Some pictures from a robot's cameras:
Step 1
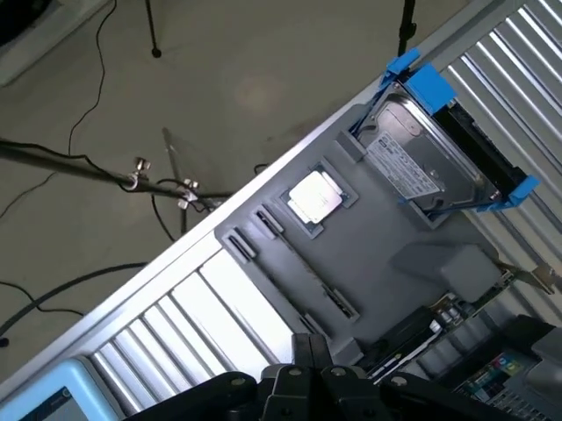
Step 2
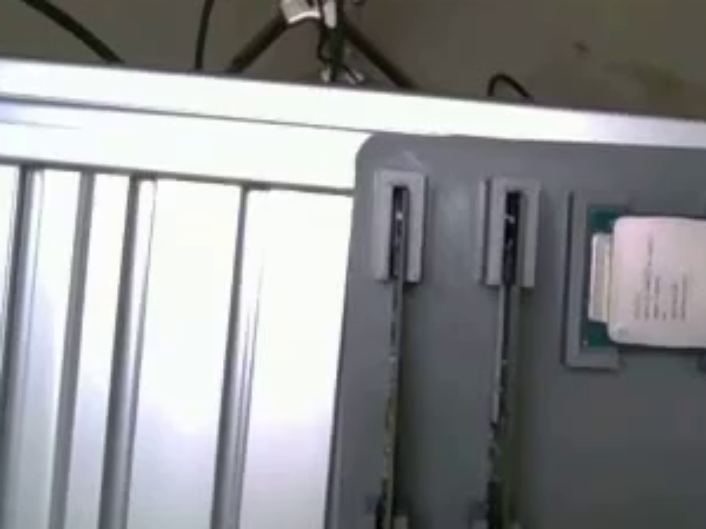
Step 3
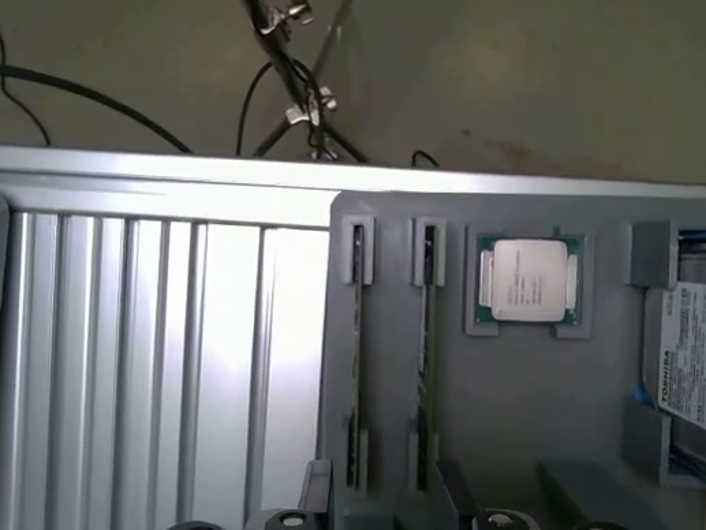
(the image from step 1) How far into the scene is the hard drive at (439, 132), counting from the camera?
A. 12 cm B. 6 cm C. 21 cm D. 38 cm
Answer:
C
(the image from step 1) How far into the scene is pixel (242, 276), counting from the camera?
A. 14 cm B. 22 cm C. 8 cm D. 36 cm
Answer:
D
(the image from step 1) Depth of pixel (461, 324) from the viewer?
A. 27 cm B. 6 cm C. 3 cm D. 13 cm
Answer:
A
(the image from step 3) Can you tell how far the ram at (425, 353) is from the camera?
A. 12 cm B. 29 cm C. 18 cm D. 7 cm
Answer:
B
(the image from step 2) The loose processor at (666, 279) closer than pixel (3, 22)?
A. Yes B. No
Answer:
A
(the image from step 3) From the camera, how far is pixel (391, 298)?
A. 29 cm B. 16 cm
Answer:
A
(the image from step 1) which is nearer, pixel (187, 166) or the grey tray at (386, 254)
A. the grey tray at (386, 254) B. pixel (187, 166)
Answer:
A
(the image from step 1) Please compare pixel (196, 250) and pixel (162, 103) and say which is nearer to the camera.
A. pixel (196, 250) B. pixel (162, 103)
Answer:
A
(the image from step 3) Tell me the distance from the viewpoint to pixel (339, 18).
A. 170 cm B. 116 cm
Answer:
B
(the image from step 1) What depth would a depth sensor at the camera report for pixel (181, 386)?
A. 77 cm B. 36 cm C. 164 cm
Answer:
B
